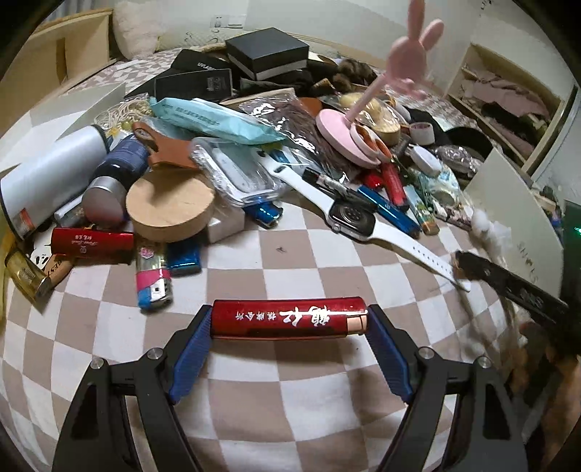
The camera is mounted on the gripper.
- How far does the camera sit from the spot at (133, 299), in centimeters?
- 11.8 cm
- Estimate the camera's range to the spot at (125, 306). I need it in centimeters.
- 11.3 cm
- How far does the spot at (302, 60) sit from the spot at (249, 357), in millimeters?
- 379 mm
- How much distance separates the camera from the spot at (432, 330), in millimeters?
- 144 mm
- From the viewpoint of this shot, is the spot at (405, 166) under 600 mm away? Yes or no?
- Yes
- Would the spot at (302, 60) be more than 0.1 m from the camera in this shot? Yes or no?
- Yes
